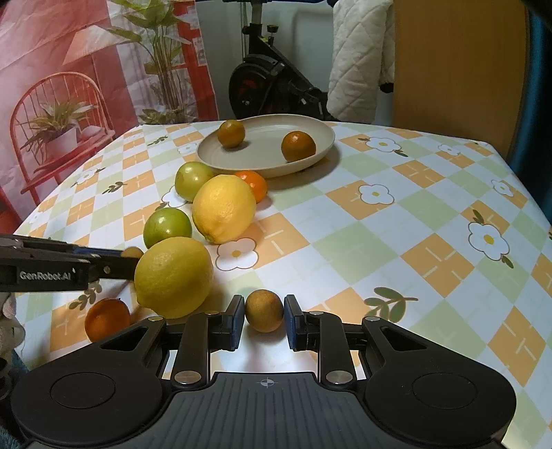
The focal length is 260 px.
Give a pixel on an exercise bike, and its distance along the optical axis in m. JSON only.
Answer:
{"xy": [273, 83], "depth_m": 1.061}

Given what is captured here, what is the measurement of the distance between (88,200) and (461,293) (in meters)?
0.508

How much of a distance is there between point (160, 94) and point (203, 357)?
3.766 feet

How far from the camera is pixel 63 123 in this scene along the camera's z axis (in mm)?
671

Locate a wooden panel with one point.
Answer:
(455, 69)

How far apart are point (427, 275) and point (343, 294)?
77 mm

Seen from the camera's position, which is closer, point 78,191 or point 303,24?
point 78,191

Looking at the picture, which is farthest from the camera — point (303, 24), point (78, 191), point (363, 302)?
point (303, 24)

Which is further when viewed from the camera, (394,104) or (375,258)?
(394,104)

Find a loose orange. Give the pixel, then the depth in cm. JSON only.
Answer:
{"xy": [108, 319], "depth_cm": 16.2}

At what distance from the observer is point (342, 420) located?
0.040m

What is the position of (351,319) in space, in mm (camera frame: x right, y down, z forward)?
(61, 56, 169)

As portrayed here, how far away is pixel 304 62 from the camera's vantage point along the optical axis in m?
1.176

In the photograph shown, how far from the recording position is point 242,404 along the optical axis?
4.7 centimetres

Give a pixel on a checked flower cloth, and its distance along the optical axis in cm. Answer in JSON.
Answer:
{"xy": [380, 221], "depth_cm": 23.4}

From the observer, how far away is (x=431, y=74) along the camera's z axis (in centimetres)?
38.2

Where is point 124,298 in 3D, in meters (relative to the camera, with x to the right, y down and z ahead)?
(-0.131, 0.053, 0.208)

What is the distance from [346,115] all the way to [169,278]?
77.5 centimetres

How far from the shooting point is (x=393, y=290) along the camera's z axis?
0.587ft

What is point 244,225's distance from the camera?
0.724 feet

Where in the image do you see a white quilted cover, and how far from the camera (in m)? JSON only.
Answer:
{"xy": [359, 62], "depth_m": 0.574}

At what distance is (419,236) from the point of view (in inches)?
8.38
